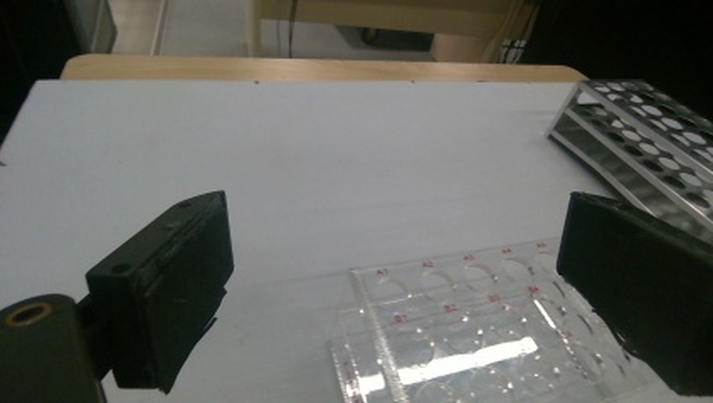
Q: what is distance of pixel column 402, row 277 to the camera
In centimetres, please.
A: 17.1 centimeters
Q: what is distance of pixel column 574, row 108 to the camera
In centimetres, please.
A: 40.2 centimeters
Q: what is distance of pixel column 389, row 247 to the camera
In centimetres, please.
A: 27.4 centimeters
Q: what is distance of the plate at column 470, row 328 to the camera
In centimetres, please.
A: 16.0 centimeters
